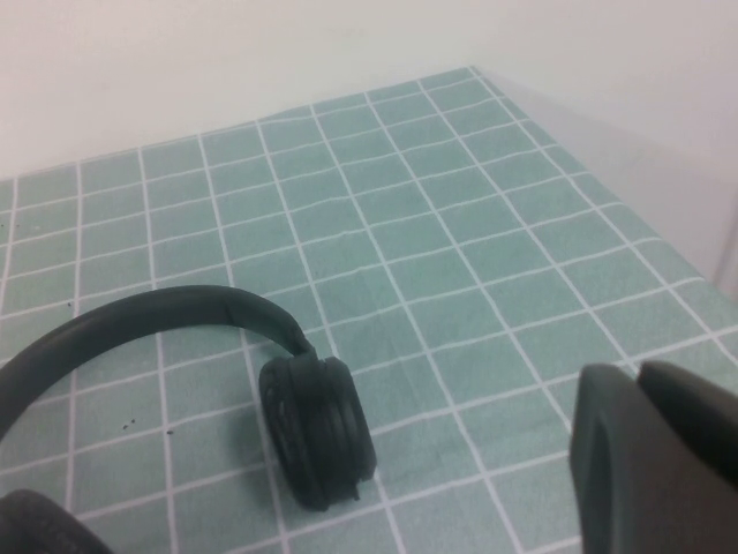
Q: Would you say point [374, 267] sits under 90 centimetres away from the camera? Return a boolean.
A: True
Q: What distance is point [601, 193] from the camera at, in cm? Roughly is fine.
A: In camera coordinates, point [601, 193] has a depth of 48 centimetres.
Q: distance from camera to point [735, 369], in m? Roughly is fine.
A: Measured from the camera, point [735, 369] is 0.36 metres away.
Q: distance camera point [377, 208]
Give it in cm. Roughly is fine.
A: From the viewpoint of this photo, point [377, 208] is 49 centimetres away.
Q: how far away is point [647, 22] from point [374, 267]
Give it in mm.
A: Straight-line distance, point [374, 267] to point [647, 22]: 381 millimetres.
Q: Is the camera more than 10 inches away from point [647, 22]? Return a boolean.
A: True
